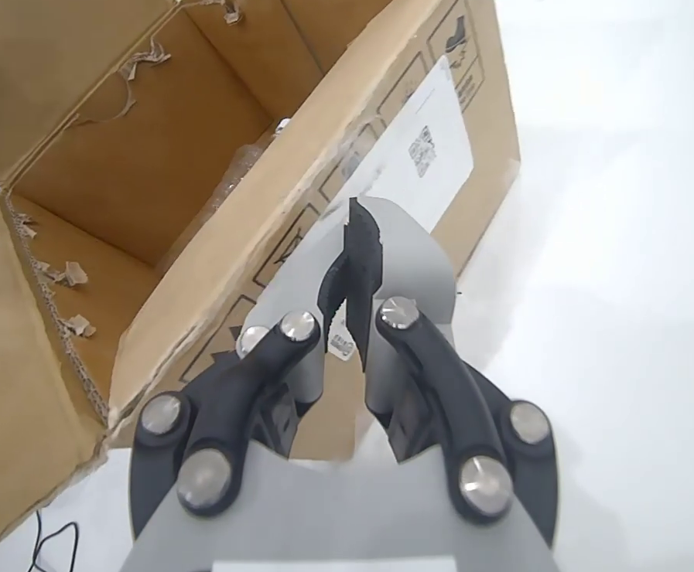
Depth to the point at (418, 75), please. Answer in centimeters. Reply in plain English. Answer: The distance between the lens and the point at (418, 75) is 13.6 cm.
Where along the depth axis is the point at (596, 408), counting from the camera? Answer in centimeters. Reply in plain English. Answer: From the look of it, the point at (596, 408) is 19.2 cm from the camera.
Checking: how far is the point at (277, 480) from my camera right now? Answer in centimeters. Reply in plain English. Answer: From where the picture was taken, the point at (277, 480) is about 6.5 cm away.
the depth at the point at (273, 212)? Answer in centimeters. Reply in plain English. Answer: The image puts the point at (273, 212) at a depth of 12.3 cm.
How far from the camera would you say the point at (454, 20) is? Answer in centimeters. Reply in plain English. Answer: The point at (454, 20) has a depth from the camera of 13.6 cm.
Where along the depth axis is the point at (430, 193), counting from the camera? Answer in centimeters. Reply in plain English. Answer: The estimated depth of the point at (430, 193) from the camera is 17.8 cm.
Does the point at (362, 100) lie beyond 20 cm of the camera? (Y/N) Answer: N
